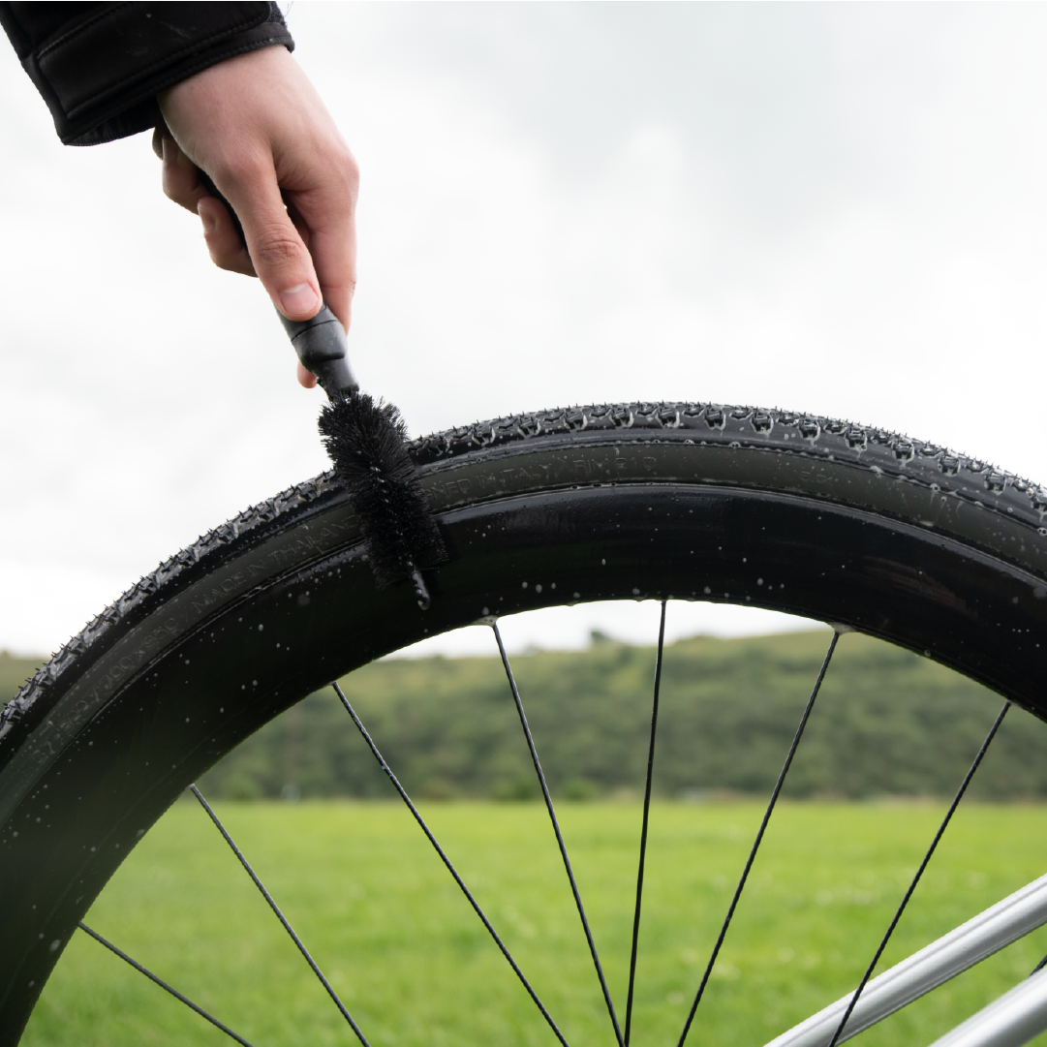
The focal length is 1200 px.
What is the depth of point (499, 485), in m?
0.50
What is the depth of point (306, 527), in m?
0.50
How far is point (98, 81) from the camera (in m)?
0.48
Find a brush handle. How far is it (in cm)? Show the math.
Pixel: (311, 332)
Edge pixels: (202, 170), (349, 392)
Size in the image = sqrt((349 - 202)^2 + (392 - 170)^2) = 266 px
True size ≈ 11.0 cm
Depth = focal length * true size / size in the image = 1200 * 11.0 / 266 = 49.6 cm
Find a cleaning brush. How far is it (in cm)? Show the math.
Pixel: (364, 450)
Edge pixels: (204, 170), (430, 601)
Size in the image = sqrt((430 - 204)^2 + (601 - 170)^2) = 487 px
True size ≈ 19.9 cm
Depth = focal length * true size / size in the image = 1200 * 19.9 / 487 = 49.0 cm
